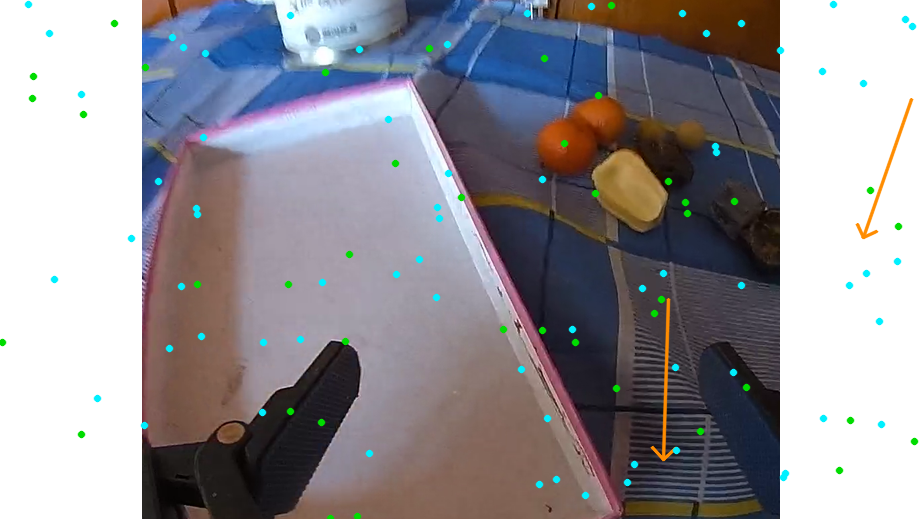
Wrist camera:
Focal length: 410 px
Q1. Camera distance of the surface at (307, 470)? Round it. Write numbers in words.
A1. Eight centimetres.

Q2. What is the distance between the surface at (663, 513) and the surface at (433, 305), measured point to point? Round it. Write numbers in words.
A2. Fifteen centimetres.

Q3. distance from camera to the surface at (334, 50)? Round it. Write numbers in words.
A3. Thirty-eight centimetres.

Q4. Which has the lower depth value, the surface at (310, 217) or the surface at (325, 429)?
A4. The surface at (325, 429).

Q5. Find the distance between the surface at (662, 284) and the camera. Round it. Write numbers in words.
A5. Twenty-two centimetres.

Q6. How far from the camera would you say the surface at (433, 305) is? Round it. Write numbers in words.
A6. Twenty-one centimetres.

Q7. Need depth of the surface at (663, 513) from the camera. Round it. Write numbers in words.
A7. Fourteen centimetres.

